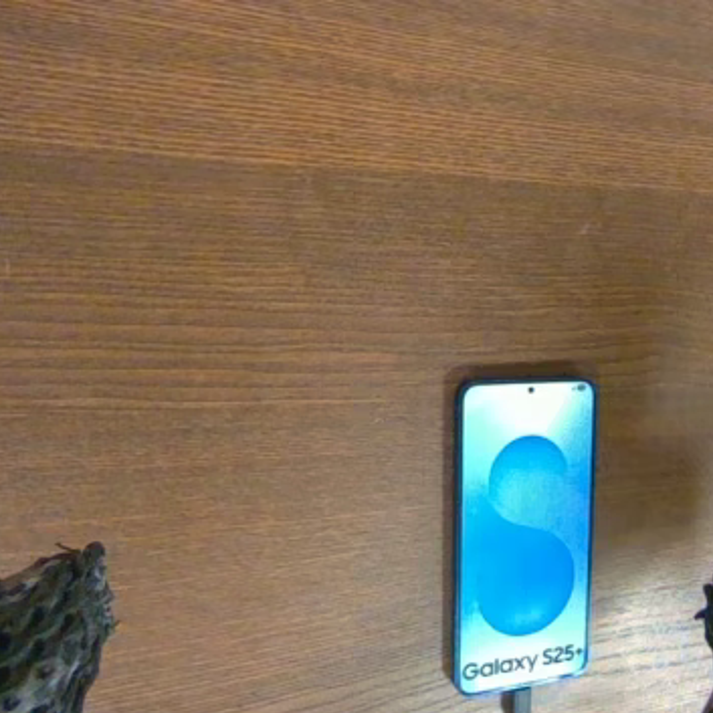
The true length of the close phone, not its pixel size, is 157 mm.
